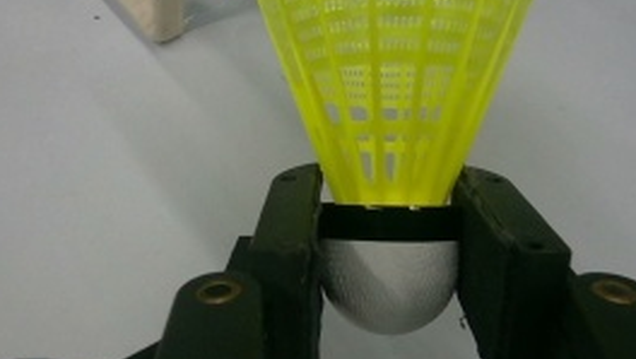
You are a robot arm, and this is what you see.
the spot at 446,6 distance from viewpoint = 7.9 cm.
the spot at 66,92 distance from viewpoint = 17.4 cm.
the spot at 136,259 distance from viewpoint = 15.3 cm.
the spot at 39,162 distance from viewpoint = 16.5 cm.
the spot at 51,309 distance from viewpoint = 14.8 cm.
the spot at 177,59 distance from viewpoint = 17.8 cm.
